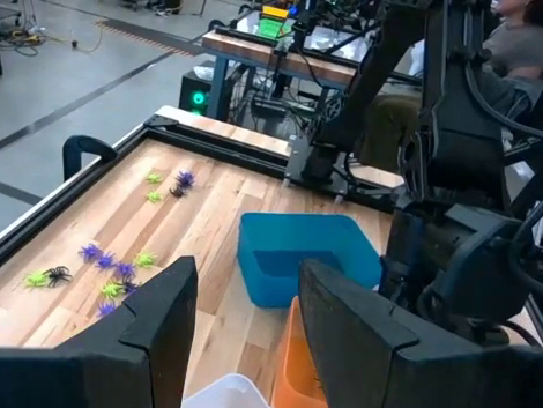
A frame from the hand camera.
If this image were displayed normally, would the black spider at <57, 273> show up on the left or right half? Left
If I poke the black spider at <57, 273> on its right side, will it slide toward the centre of the photo? No
